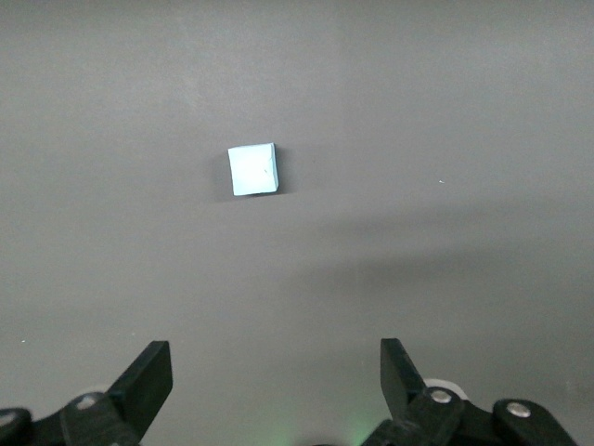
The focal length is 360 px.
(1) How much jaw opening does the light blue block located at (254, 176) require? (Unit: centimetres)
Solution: 6.0 cm
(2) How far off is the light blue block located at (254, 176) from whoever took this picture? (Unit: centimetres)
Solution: 48.2 cm
